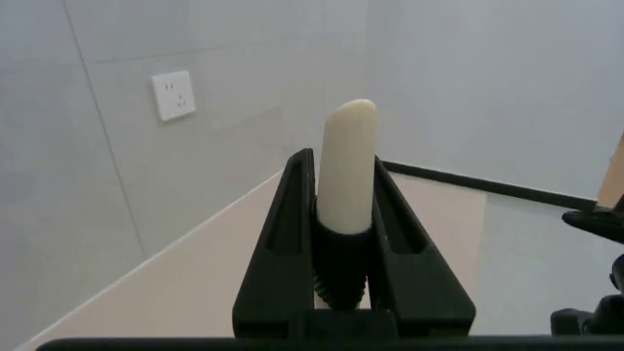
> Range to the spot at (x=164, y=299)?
around 0.565 m
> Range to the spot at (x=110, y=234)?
around 0.584 m
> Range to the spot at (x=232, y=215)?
around 0.818 m
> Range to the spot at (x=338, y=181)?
around 0.082 m
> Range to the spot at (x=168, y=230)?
around 0.700 m
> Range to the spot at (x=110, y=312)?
around 0.542 m
